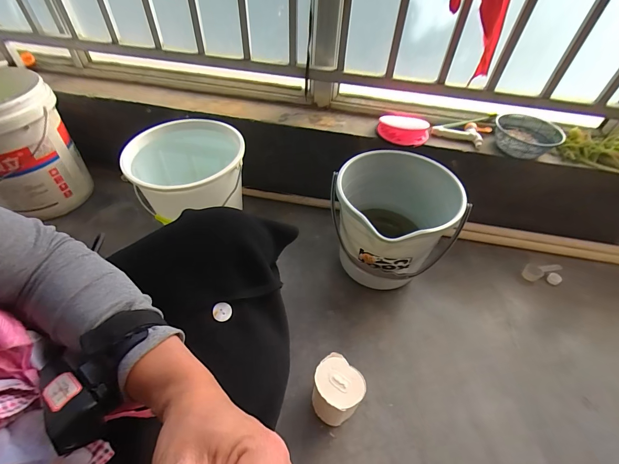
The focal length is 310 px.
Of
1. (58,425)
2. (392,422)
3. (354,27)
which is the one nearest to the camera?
(58,425)

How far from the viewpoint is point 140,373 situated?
0.22 meters

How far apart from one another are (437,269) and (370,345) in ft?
1.01

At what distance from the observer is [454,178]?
2.409 feet

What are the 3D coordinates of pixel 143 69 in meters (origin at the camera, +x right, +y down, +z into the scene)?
(-0.485, -0.475, 0.906)

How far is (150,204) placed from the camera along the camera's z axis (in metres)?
0.75

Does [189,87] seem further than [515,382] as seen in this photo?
Yes

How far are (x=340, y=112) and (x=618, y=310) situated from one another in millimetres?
947

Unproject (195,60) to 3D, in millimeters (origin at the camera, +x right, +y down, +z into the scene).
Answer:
(-303, -458, 826)

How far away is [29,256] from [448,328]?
820 millimetres

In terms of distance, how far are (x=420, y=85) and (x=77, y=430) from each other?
931 mm

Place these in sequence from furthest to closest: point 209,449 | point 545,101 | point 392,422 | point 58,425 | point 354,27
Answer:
1. point 354,27
2. point 545,101
3. point 392,422
4. point 58,425
5. point 209,449

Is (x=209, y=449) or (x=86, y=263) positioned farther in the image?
(x=86, y=263)

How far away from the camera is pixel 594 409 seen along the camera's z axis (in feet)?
2.22

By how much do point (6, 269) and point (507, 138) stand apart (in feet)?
3.45

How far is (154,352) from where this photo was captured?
22.8 cm

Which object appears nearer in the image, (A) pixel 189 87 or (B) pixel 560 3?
(B) pixel 560 3

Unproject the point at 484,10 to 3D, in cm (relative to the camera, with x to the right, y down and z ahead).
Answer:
(37.1, -46.9, 65.5)

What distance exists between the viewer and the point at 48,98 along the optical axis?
79.0 cm

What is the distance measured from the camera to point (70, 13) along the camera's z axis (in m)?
0.73

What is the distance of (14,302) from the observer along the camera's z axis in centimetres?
25.8

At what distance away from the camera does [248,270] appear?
360 mm

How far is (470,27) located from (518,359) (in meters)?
0.81
